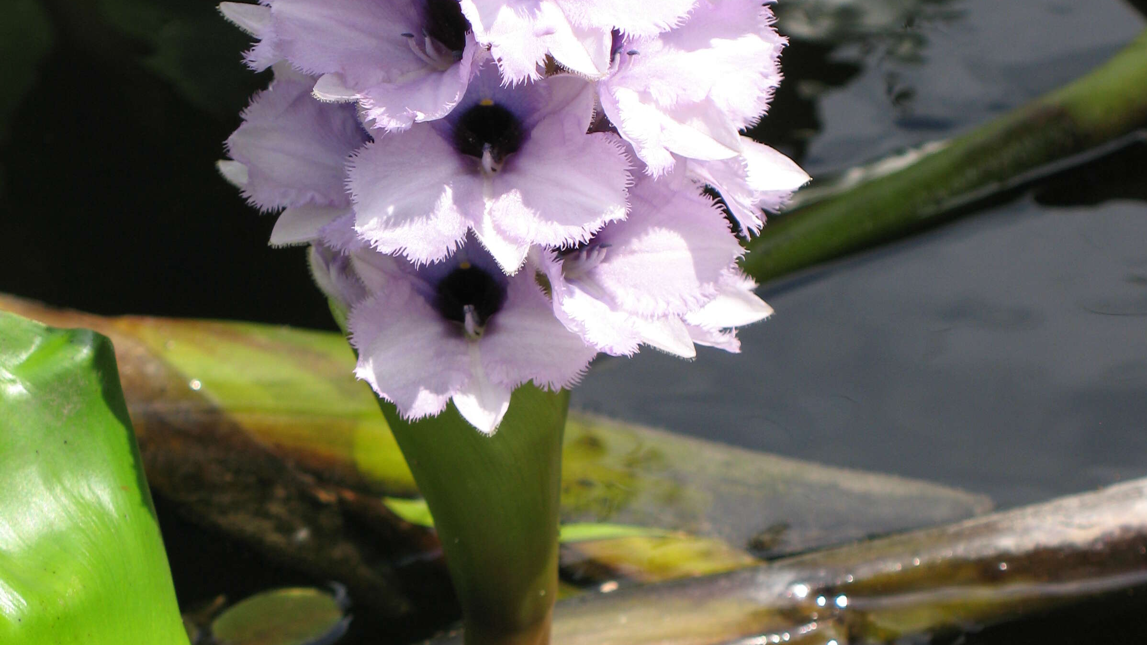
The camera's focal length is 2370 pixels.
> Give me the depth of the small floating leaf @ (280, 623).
Approximately 15.5 inches
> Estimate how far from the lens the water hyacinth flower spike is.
Approximately 11.7 inches
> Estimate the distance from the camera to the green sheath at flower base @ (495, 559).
Approximately 13.4 inches
